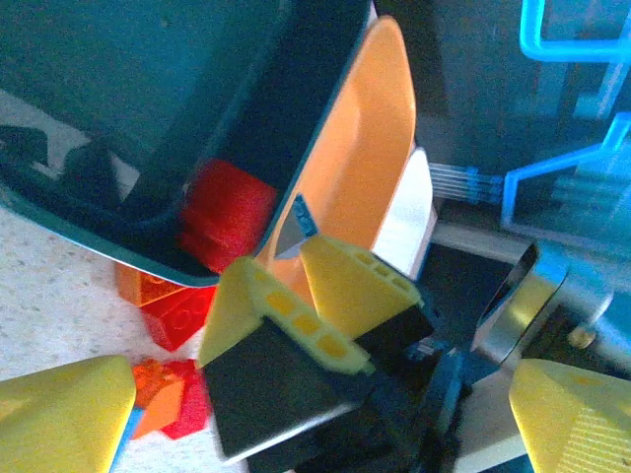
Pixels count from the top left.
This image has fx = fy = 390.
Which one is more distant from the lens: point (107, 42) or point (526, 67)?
point (526, 67)
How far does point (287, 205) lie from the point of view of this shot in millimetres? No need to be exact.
~234mm
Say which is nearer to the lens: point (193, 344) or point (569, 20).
point (193, 344)
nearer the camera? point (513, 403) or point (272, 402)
point (513, 403)
